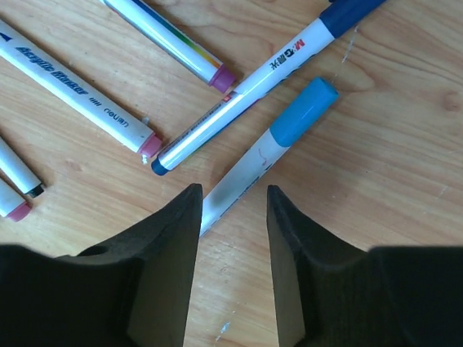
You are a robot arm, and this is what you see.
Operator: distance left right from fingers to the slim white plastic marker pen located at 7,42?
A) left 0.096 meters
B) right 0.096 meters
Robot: A
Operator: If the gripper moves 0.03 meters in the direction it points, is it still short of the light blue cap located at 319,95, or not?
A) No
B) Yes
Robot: A
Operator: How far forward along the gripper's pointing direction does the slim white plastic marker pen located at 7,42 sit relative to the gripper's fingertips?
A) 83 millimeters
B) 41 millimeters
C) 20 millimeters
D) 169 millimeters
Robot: B
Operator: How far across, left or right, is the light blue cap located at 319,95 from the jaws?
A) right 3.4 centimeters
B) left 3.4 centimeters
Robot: A
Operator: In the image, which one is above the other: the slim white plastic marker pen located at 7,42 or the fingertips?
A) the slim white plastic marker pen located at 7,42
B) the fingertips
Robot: A
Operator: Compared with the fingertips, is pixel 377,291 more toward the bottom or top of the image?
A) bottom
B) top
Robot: A
